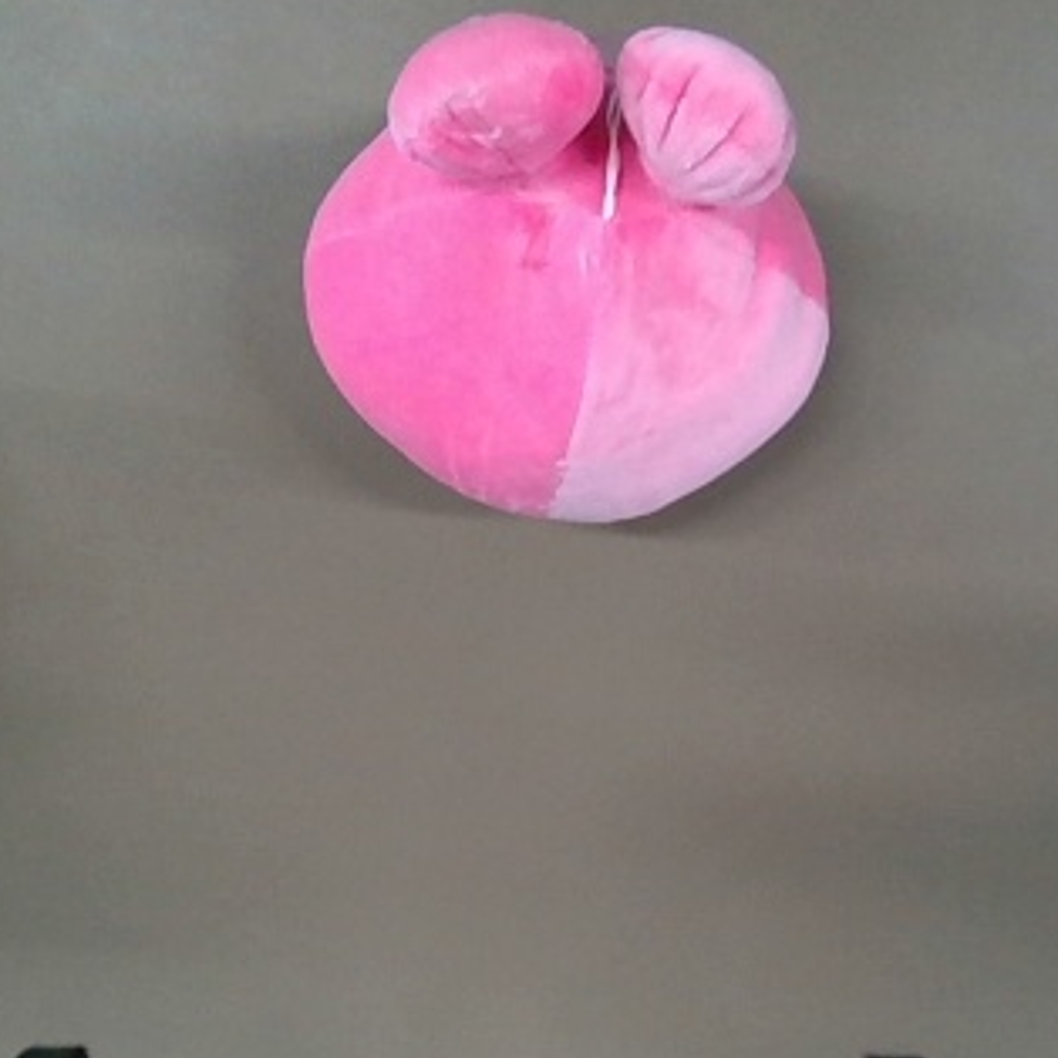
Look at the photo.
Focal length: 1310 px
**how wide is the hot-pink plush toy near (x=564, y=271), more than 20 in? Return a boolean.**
false

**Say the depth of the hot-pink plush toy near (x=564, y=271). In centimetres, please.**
around 39 cm

